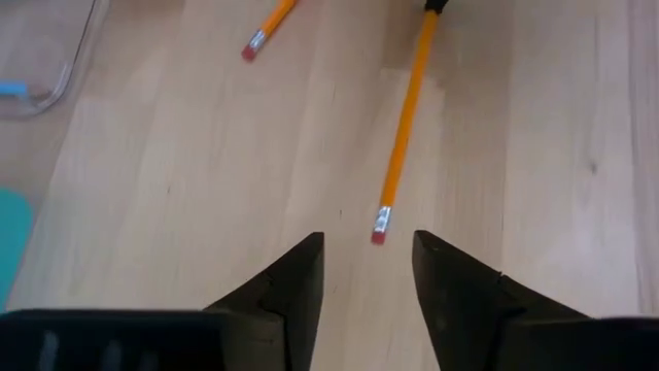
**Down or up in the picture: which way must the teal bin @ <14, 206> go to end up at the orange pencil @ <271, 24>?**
up

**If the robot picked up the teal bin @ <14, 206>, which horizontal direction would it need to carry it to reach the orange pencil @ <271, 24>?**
right

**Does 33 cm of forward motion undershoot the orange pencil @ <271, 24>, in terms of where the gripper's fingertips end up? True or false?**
false

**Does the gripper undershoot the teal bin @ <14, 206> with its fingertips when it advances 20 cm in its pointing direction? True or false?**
false

